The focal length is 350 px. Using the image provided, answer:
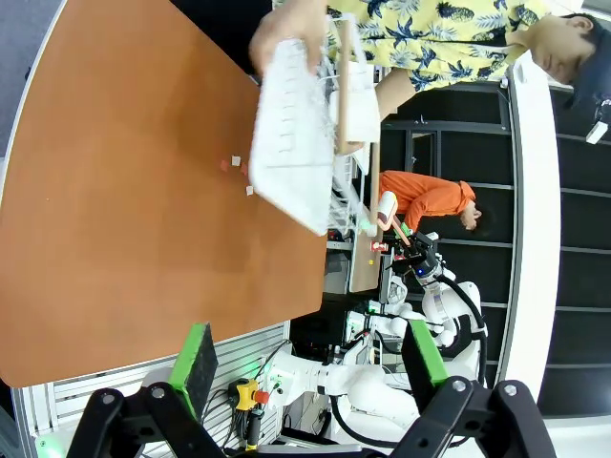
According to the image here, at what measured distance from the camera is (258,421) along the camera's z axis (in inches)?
36.52

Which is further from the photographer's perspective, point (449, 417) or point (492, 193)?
point (492, 193)

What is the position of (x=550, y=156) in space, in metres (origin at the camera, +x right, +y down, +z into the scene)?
(2.450, -0.772, 2.792)

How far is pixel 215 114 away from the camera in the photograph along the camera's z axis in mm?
621

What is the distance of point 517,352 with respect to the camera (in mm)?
2755

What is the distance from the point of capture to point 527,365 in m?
2.705

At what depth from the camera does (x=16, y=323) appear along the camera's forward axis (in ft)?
0.900

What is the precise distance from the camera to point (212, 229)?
645 mm

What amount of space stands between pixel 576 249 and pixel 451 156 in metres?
1.626

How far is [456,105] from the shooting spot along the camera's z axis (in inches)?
128.57

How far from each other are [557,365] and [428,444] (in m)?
3.770

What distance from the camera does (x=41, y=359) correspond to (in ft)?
0.990

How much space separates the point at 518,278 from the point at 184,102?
329.0 centimetres

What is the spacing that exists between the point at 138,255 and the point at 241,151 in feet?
1.148

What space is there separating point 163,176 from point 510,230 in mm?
3361

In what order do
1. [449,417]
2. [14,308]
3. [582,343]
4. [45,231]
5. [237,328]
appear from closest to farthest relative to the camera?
[449,417], [14,308], [45,231], [237,328], [582,343]

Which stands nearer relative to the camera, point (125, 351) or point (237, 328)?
point (125, 351)

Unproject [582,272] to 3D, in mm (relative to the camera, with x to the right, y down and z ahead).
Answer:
(2753, 380, 2633)

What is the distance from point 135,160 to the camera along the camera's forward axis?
447 millimetres

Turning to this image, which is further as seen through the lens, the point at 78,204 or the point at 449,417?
the point at 78,204

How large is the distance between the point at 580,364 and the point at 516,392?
3.889 m

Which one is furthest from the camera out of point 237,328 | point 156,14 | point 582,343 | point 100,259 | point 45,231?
point 582,343

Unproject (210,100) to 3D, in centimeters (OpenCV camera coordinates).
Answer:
(-17.8, -25.1, 60.3)
